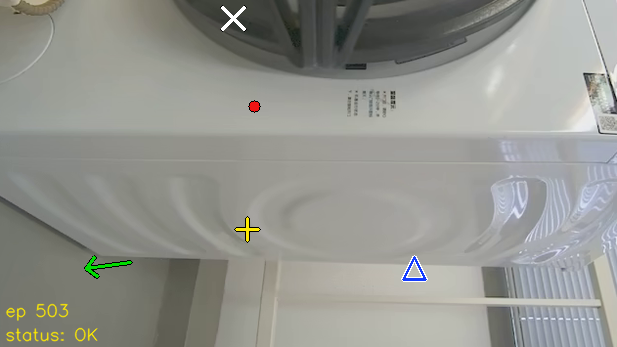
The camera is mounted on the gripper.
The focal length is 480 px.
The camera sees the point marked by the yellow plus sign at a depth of 615 mm.
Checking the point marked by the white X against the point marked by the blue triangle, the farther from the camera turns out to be the point marked by the blue triangle.
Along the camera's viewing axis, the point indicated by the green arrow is 771 mm out.
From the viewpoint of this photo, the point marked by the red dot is 437 mm away.
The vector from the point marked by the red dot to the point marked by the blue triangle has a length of 757 mm.
